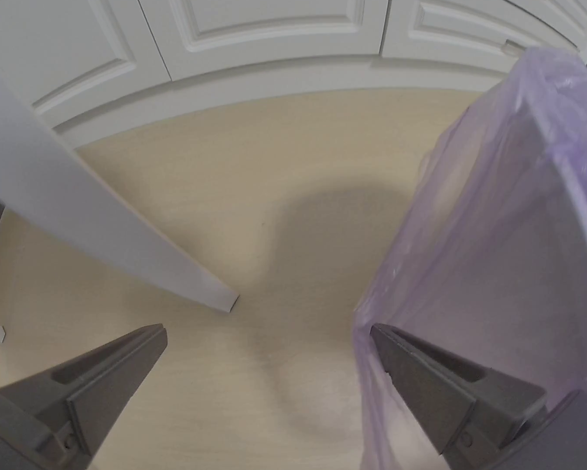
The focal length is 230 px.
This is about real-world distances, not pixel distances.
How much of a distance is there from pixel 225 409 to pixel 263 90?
523 millimetres

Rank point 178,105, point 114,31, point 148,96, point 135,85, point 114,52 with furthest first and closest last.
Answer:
point 178,105 > point 148,96 > point 135,85 > point 114,52 > point 114,31

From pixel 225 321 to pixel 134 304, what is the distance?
5.14 inches

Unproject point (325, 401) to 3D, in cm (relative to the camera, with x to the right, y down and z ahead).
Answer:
(3.8, 17.9, 21.5)

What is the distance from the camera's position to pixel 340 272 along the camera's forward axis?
0.900ft

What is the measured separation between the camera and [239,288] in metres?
0.265

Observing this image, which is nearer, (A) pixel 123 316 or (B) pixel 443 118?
(A) pixel 123 316

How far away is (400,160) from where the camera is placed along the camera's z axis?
350 mm

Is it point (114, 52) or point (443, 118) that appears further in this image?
point (443, 118)

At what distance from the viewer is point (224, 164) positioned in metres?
0.345

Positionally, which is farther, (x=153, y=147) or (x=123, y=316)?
(x=153, y=147)

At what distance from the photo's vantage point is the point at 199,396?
0.212 meters

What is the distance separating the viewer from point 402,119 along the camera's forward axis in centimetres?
39.4

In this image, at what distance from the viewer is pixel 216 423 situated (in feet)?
0.658

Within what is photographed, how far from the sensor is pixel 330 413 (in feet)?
0.686

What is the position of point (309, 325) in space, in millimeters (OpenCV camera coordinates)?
(20, 102, 249)

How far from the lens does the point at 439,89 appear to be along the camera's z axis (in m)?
0.449

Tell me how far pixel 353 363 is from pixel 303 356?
0.180ft

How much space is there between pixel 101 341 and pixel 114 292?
7.3cm

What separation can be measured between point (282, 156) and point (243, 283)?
0.681ft

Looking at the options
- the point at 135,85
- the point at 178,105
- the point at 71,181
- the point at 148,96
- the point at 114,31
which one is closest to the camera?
the point at 71,181

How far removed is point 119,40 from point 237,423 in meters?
0.567

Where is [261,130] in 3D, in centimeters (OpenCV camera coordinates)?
(-5.5, -18.8, 37.8)
